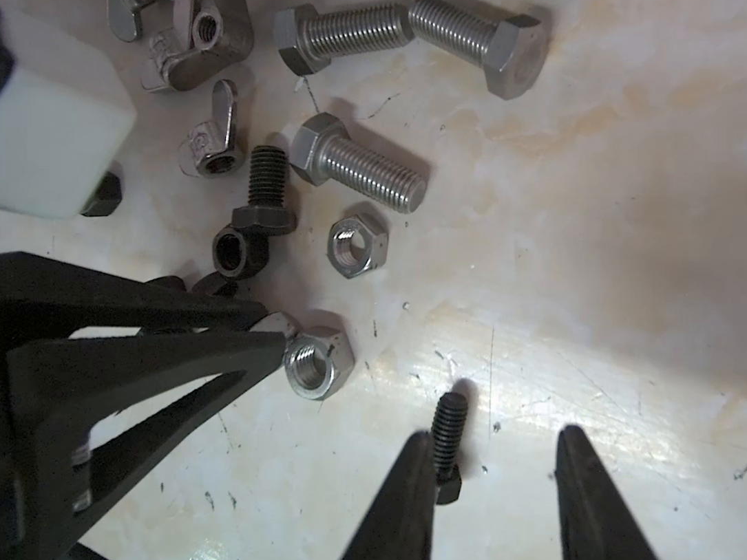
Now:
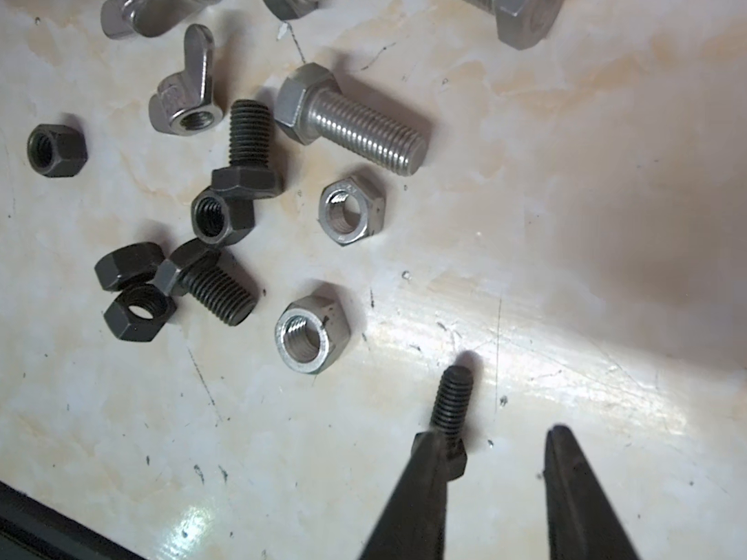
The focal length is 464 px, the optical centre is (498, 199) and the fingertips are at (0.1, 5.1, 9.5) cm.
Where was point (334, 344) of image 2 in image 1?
[339, 372]
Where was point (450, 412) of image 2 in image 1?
[446, 436]
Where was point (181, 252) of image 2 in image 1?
[201, 284]
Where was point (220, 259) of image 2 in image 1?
[237, 290]
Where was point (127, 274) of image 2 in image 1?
[152, 306]
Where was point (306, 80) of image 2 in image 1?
[318, 128]
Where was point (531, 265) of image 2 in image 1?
[521, 295]
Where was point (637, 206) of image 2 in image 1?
[616, 239]
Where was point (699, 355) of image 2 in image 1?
[678, 381]
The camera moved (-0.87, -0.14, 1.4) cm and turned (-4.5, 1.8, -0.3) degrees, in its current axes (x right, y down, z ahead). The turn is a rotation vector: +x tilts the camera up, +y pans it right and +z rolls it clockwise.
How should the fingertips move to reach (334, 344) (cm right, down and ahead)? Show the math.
In image 1: (339, 372)
Lens distortion: small, but non-square pixels can throw off triangulation
Estimated depth ≈ 17.3 cm
Right of the camera ≈ -6.1 cm
Down from the camera ≈ 5.1 cm
Offset = (right, down, depth) − fingertips = (-6.1, 5.1, 17.3) − (0.1, 5.1, 9.5) = (-6.2, 0.0, 7.8) cm
Between the fingers? no
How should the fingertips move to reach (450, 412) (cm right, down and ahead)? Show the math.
In image 1: (446, 436)
Lens distortion: small
Corrected for the turn = (446, 436) rotated by (4.5, -1.8, 0.3) degrees = (432, 392)
Disparity in y = 392 − 412 = -20 px
Pixels from centre = 392 − 199 = 193 px
Depth = (focal length × move down − pixels from centre × move ahead) / disparity = (464 × (-0.14) − 193 × 1.4) / (-20) = (-64.96 − 270.2) / (-20) = -335.16 / (-20) = 16.8 cm
Right of the camera ≈ -1.7 cm
Down from the camera ≈ 7.2 cm
Offset = (right, down, depth) − fingertips = (-1.7, 7.2, 16.8) − (0.1, 5.1, 9.5) = (-1.8, 2.1, 7.3) cm
Between the fingers? no
